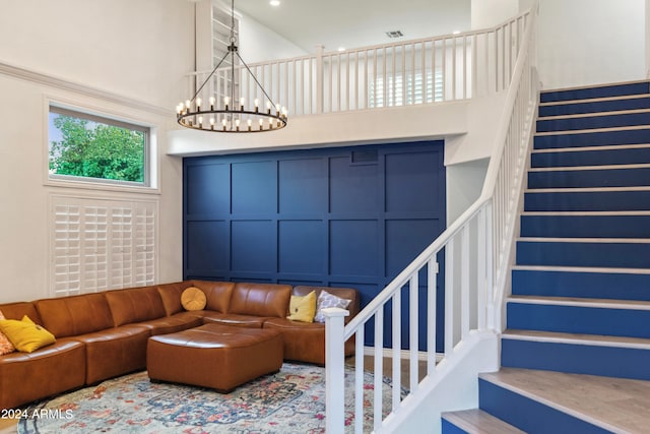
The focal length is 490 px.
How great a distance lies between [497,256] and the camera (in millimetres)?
2930

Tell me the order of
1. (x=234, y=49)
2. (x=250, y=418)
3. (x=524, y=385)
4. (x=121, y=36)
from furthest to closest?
(x=121, y=36) → (x=234, y=49) → (x=250, y=418) → (x=524, y=385)

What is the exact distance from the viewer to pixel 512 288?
3.09 metres

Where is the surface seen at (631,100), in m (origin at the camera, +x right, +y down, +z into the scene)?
(2.71, -1.03, 4.38)

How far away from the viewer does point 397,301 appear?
2494 mm

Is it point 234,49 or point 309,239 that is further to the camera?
point 309,239

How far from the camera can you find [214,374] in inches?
170

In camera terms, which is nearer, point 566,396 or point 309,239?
point 566,396

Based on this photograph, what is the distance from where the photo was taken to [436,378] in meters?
2.59

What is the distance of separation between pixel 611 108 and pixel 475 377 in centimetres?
309

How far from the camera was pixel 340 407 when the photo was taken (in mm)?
2371

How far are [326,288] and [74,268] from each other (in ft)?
9.31

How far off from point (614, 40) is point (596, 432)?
549 cm

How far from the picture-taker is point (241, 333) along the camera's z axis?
4.79 meters

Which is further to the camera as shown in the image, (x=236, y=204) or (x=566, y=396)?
(x=236, y=204)

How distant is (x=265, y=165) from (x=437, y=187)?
2.28m

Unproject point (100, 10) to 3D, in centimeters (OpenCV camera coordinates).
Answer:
(-260, -239, 573)

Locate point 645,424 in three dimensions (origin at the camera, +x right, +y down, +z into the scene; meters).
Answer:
(1.25, 0.81, 1.93)

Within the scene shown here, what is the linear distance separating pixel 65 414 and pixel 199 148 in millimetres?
3578

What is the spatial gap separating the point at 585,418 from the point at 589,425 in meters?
0.03

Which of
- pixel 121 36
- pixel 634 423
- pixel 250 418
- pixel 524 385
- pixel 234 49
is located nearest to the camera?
pixel 634 423

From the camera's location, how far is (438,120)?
208 inches

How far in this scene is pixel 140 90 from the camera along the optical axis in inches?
245
